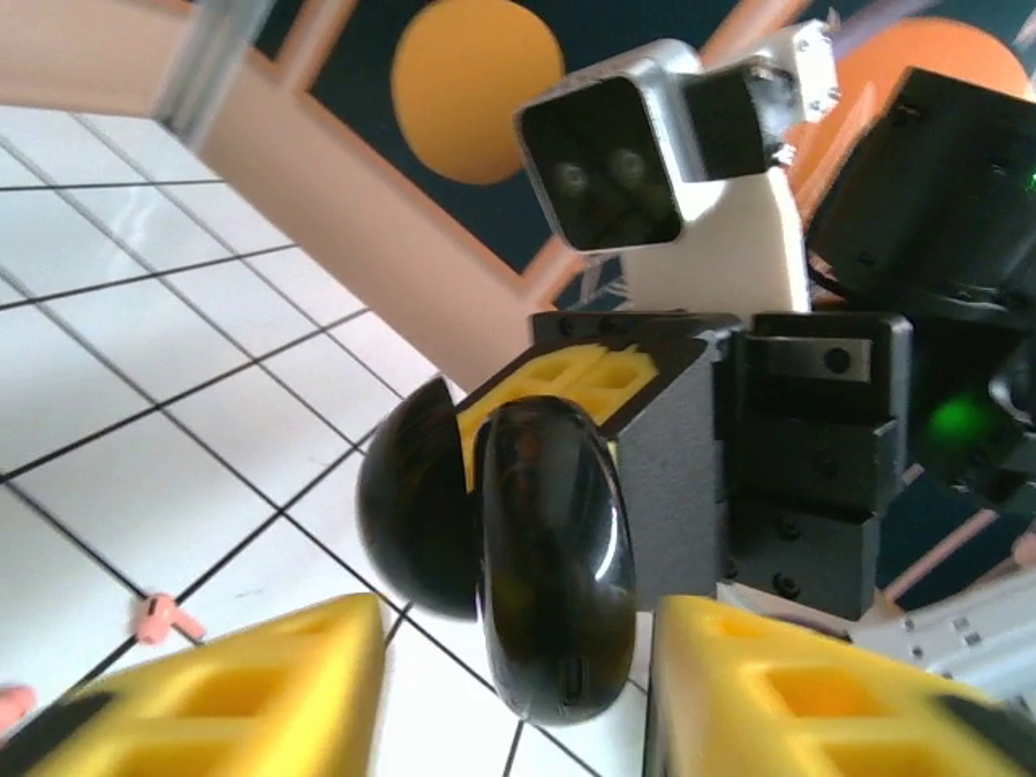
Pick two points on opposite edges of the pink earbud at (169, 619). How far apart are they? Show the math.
Physical size ≈ 1.9 cm
Endpoints: (169, 594), (169, 636)
Apparent size = 636 - 594 = 42 px
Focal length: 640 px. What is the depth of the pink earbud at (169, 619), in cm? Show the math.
Depth = focal length · physical size / apparent size = 640 · 1.9 / 42 = 29.0 cm
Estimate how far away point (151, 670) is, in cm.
6.8
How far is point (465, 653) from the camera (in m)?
0.411
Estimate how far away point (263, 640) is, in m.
0.075
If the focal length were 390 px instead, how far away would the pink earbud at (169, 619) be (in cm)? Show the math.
Depth = focal length · physical size / apparent size = 390 · 1.9 / 42 = 17.6 cm
